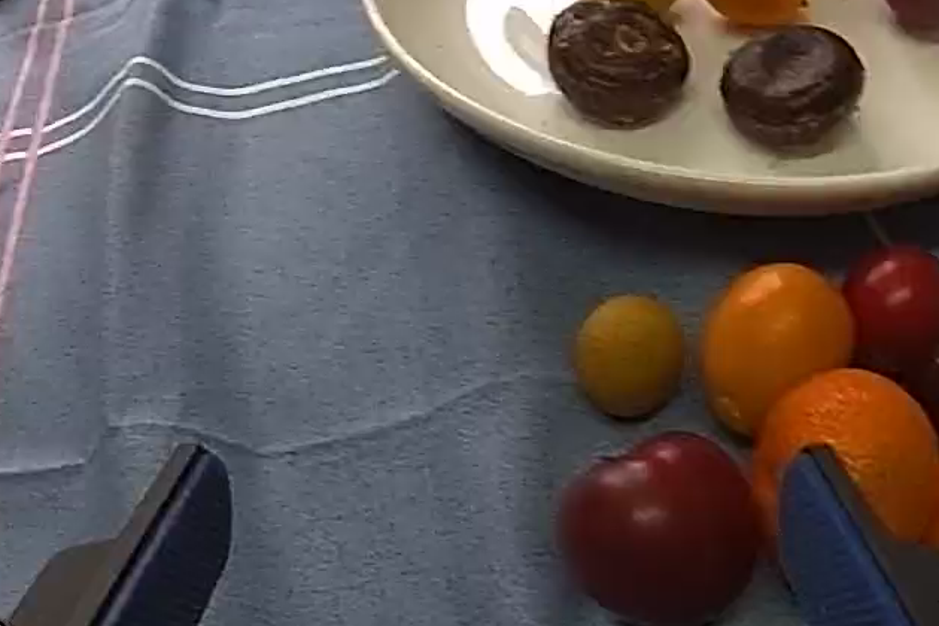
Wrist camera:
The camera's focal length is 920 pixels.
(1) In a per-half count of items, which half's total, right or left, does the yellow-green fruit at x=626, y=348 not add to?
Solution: Left
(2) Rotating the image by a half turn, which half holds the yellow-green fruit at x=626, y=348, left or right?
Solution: Left
